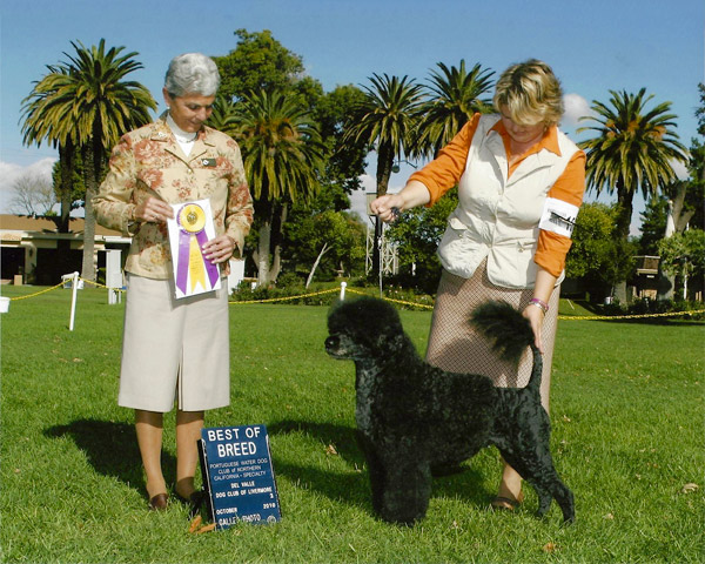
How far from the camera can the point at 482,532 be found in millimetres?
3520

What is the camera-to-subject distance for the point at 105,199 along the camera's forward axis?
3777 millimetres

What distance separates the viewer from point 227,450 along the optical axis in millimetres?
3631

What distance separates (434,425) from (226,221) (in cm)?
164

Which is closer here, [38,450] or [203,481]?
[203,481]

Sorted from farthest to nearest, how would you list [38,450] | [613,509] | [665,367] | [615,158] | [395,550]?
[615,158] → [665,367] → [38,450] → [613,509] → [395,550]

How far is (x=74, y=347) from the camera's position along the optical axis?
442 inches

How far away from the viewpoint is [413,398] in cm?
337

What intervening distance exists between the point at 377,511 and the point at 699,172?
4594cm

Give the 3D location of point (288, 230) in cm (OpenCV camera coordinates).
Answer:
(-467, -373, 5166)

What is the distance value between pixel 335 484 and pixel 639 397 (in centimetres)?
534

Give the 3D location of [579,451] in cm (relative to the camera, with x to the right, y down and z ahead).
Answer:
(168, 125, 523)

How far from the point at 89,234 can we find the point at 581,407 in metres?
38.2

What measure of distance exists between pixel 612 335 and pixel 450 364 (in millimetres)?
16221

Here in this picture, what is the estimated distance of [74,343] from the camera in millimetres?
11750

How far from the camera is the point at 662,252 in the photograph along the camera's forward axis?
30047mm

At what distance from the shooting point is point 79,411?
6.07m

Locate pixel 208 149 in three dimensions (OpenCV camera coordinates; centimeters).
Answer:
(-78, -71, 383)

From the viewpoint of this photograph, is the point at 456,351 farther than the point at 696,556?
Yes

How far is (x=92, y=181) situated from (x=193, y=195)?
132 feet

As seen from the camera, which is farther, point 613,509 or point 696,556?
point 613,509

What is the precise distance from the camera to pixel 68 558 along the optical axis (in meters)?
3.12

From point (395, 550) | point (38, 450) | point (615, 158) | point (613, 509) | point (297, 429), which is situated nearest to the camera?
point (395, 550)
